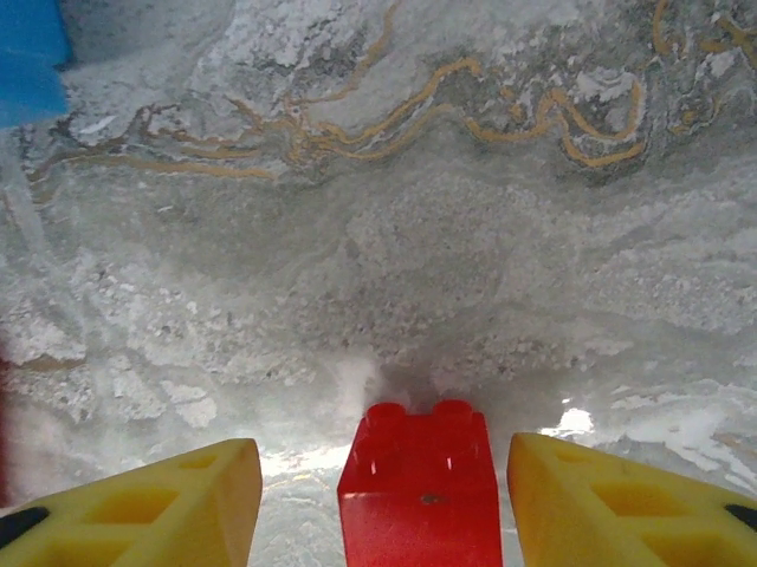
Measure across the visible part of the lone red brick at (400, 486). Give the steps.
True span ≈ 3.1 cm
Edge pixels: (337, 490), (496, 481)
Span in pixels = √((496 - 337)² + (490 - 481)²) = 159 px
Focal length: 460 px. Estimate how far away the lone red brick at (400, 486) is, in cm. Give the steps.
Depth = focal length · true span / span in pixels = 460 · 3.1 / 159 = 9.0 cm
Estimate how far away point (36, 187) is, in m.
0.12
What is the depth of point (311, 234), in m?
0.11
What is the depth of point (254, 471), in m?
0.09
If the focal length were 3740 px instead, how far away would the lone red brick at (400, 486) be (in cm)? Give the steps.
Depth = focal length · true span / span in pixels = 3740 · 3.1 / 159 = 72.9 cm
